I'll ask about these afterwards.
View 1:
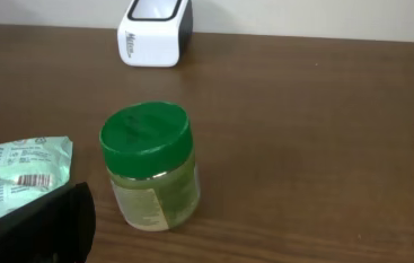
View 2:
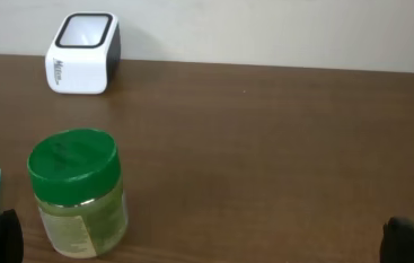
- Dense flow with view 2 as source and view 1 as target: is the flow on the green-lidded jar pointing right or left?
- right
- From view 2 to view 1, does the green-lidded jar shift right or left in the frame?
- right
